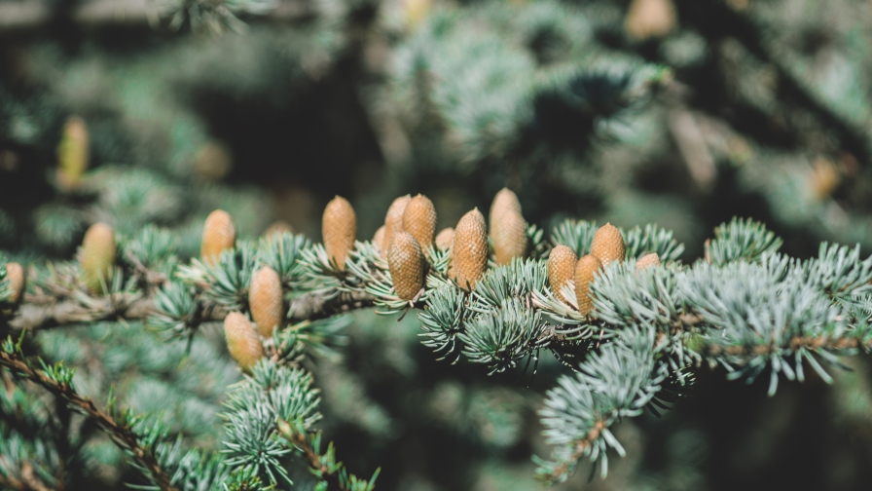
The estimated width of the pine cone at [469, 249] is 18 mm.
In real life, the pine cone at [469, 249] is about 41 mm long.
The range from the camera to the pine cone at [469, 249] is 336 mm.
